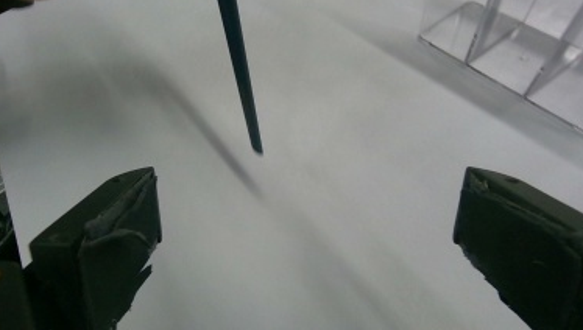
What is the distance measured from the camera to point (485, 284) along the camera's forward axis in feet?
0.535

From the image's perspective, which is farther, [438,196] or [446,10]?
[446,10]

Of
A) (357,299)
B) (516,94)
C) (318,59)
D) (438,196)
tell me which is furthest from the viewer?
(318,59)

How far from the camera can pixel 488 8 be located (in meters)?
0.193

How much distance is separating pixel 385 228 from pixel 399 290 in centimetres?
3.2

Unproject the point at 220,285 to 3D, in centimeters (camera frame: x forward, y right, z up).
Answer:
(17.9, -3.8, -6.5)

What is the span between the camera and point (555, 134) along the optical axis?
0.651ft

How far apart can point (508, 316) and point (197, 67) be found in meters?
0.256

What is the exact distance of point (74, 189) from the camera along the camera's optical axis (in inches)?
8.84

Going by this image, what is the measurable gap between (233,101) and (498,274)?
20.3cm

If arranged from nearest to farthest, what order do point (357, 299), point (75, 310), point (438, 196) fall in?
point (75, 310), point (357, 299), point (438, 196)

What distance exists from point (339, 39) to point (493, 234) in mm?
217

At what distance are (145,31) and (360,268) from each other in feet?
0.913

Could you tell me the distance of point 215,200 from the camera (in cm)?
20.6

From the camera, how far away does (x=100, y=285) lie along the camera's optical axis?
2.48 inches

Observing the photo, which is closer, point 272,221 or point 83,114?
point 272,221

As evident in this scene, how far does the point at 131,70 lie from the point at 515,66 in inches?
10.96

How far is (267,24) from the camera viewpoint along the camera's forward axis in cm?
28.8

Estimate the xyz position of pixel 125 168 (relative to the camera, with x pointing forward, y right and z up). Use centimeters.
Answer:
(22.8, -11.5, -0.3)

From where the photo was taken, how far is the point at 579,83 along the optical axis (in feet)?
0.595

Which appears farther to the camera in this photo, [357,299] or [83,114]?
[83,114]

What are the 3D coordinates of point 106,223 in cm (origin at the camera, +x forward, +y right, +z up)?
(6.6, -3.7, -1.2)

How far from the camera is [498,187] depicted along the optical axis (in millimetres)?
80
